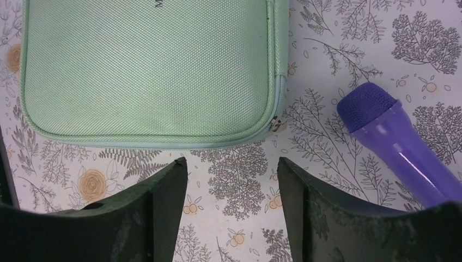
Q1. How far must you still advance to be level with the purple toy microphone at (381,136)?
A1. Roughly 4.2 cm

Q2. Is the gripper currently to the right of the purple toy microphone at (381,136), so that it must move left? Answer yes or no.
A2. No

